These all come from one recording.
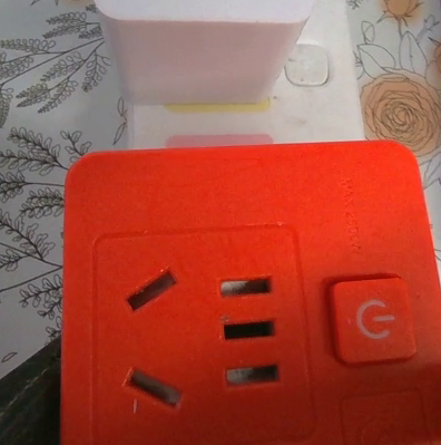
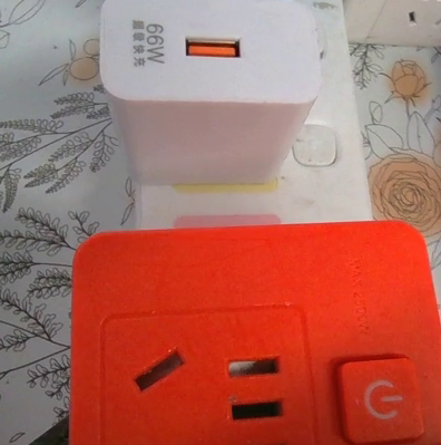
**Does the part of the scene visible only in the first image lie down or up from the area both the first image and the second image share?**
down

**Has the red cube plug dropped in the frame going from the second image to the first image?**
no

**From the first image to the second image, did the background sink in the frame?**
yes

